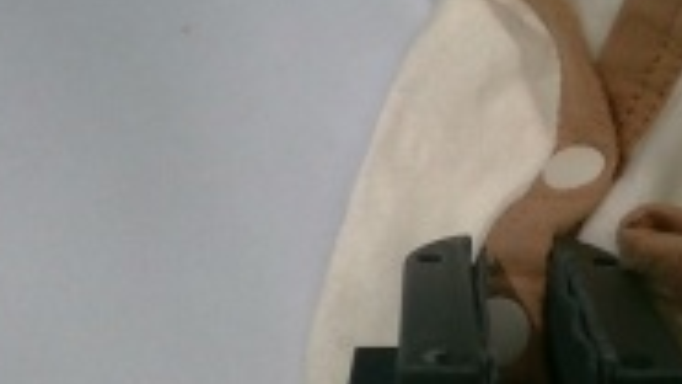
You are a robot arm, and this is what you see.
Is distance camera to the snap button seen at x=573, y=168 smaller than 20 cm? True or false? True
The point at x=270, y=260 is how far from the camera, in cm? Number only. 12.3
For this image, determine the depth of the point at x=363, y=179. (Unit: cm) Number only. 11.5
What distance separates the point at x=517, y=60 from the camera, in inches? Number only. 4.1
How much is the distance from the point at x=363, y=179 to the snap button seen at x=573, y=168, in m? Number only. 0.032
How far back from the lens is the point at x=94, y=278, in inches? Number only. 5.0
